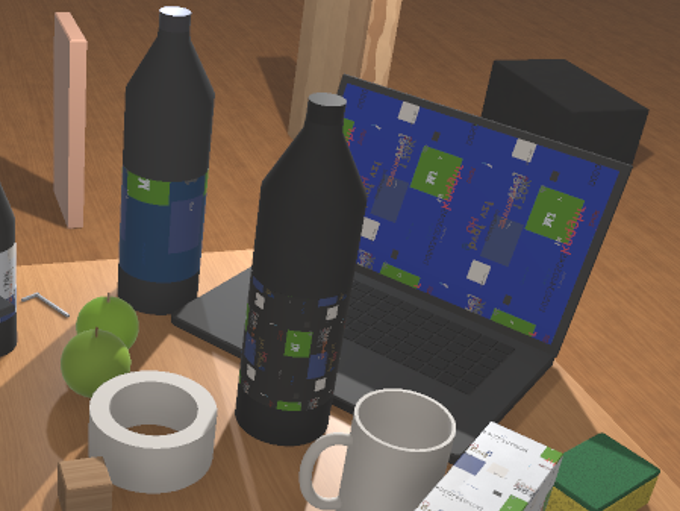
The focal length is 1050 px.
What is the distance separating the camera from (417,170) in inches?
46.40

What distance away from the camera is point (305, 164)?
0.826 m

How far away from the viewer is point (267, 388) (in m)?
0.908

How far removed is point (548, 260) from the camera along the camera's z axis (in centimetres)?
111.6

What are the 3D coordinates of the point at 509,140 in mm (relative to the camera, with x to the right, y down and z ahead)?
(177, -121, 1133)

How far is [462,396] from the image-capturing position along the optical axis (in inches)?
40.31

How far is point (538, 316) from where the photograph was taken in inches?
44.13

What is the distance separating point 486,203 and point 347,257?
1.069 ft

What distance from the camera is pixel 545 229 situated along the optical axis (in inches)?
43.96

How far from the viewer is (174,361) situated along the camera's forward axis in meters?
1.023

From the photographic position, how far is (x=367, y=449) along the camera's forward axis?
78.7 centimetres

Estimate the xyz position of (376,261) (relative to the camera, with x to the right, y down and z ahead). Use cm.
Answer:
(4.1, 0.7, 120.2)

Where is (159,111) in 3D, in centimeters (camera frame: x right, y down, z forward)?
(-17.1, -13.7, 98.7)
